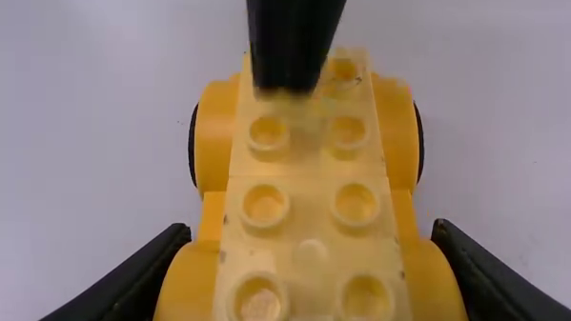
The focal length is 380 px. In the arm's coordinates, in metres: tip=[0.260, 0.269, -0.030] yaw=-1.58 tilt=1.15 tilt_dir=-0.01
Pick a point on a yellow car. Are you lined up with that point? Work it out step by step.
Yellow car: at (310, 202)
Spot straight below the gripper: (308, 243)
Offset right in the picture ≈ 0.000 m
Offset up in the picture ≈ -0.003 m
Picture right, in the arm's axes = (cos(yaw), sin(yaw)) = (cos(-1.58), sin(-1.58)) = (-0.009, -1.000)
Picture up, in the arm's axes = (-sin(yaw), cos(yaw)) = (1.000, -0.009)
Move = offset right × picture right + offset up × picture up = 0.000 × (-0.009, -1.000) + (-0.003) × (1.000, -0.009) = (-0.003, 0.000) m
Goal = tip + move = (0.260, 0.269) + (-0.003, 0.000) = (0.257, 0.269) m
Length of the move = √((-0.003)² + 0.000²) = 0.003 m
Lined up (within 0.02 m)? 0.003 < 0.02, so yes
